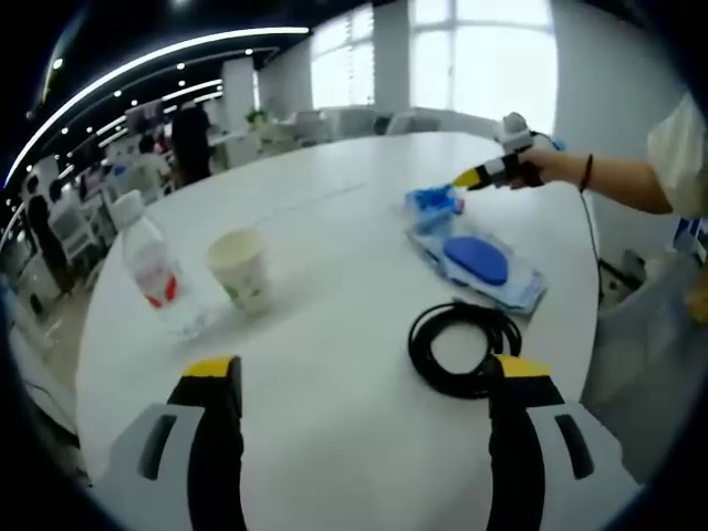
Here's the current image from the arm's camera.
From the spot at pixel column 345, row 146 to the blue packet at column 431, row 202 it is 0.74m.
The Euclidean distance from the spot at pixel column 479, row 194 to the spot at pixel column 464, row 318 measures 0.42m.
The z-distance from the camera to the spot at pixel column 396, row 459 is 0.13m.
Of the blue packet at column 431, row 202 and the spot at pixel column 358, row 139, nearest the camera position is the blue packet at column 431, row 202.
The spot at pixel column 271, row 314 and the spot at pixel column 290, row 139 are 3.08m apart.
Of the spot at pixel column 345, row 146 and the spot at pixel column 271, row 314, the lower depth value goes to the spot at pixel column 271, row 314.
